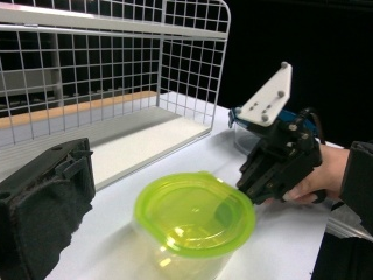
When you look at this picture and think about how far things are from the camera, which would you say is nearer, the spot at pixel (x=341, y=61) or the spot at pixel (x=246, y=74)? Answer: the spot at pixel (x=341, y=61)
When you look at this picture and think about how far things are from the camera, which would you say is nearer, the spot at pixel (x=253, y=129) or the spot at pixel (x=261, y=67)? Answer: the spot at pixel (x=253, y=129)
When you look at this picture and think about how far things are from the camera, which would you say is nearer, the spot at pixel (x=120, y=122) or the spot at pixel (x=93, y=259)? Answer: the spot at pixel (x=93, y=259)
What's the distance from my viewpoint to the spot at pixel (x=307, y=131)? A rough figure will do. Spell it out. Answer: twenty-seven centimetres
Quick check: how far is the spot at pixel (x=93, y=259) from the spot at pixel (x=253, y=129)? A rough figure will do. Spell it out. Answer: twenty-one centimetres
